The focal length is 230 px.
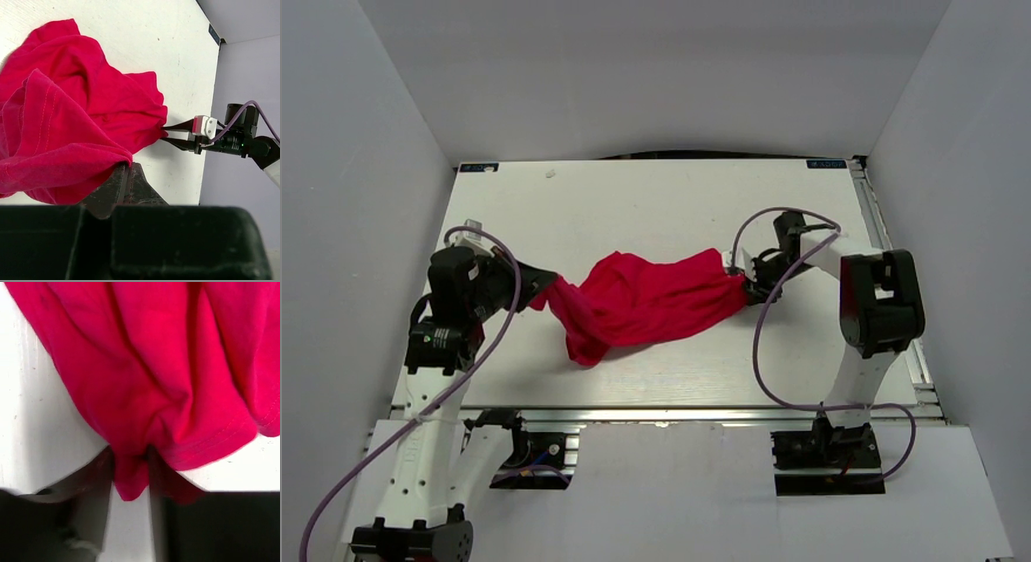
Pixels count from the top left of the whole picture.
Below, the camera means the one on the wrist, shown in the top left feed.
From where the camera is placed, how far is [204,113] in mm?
831

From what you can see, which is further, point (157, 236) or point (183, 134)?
point (183, 134)

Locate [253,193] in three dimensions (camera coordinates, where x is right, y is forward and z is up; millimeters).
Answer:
(404, 807, -191)

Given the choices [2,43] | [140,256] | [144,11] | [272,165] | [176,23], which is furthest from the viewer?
[176,23]

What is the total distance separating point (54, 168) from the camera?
0.481ft

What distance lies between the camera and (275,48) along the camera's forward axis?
2.766 feet

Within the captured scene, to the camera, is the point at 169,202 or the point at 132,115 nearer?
the point at 132,115

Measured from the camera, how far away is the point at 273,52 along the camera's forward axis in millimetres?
844

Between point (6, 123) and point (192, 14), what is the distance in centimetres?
69.7

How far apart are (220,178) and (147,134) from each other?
0.471 m

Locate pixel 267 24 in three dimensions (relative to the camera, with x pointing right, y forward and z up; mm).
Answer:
(447, 802, 406)

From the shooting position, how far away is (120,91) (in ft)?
1.521

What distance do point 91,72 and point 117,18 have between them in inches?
6.57

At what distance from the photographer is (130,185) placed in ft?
0.334

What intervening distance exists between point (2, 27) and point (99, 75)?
0.166 metres

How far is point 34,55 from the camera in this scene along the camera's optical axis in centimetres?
33.0

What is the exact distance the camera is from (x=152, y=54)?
57.5 centimetres

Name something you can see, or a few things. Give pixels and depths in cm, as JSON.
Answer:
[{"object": "cloth", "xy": [67, 117], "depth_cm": 18.1}]
